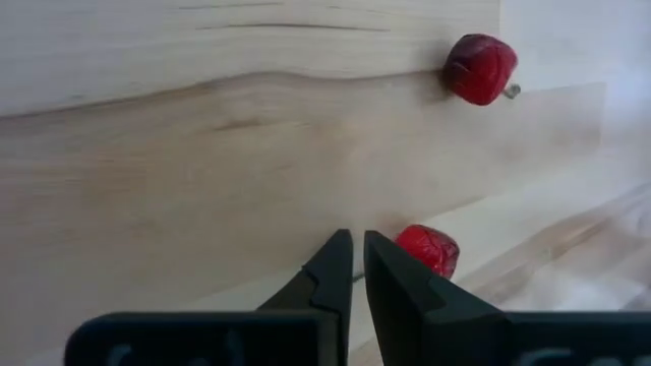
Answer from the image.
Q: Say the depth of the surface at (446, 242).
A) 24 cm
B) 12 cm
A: B
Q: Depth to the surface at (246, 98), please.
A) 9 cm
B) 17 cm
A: A
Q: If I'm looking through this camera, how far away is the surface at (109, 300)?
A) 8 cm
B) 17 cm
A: A
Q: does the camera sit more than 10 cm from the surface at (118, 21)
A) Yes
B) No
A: B
